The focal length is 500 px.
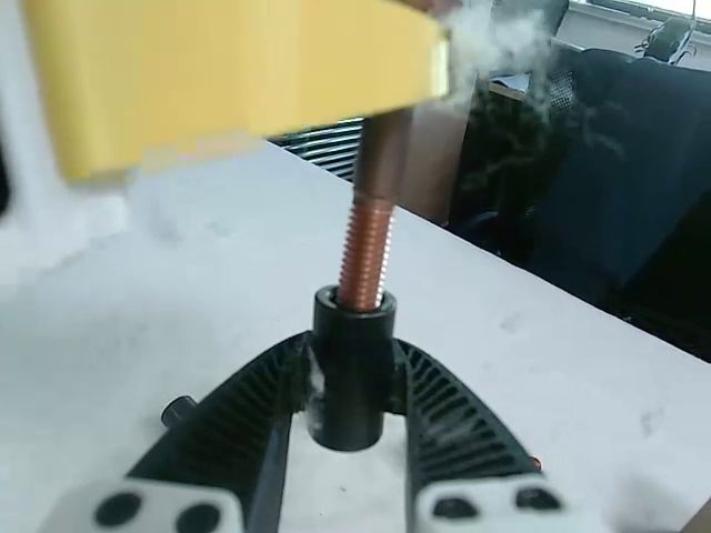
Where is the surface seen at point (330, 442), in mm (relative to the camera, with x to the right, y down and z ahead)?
(-9, 43, 122)

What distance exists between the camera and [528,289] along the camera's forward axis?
436 mm

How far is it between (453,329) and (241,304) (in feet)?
0.50

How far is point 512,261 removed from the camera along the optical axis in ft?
1.80

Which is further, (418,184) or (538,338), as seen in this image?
(418,184)

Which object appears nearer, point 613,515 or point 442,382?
point 442,382

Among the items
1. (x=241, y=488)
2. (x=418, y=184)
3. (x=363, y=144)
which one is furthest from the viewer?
(x=418, y=184)

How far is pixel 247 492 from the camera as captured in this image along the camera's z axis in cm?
7.7

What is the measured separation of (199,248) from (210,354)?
11.8cm

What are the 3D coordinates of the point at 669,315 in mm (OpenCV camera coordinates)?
(345, 56, 573)

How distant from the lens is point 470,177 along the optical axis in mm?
1490

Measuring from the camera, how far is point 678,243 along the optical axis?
1.679ft

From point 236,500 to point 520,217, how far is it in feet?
1.90

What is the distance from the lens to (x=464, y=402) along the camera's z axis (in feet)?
0.34

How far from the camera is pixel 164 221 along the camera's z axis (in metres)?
0.41

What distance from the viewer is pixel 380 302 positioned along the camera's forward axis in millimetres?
116

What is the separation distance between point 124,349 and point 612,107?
421 millimetres

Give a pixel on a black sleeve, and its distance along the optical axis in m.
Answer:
[351, 383], 0.116 m
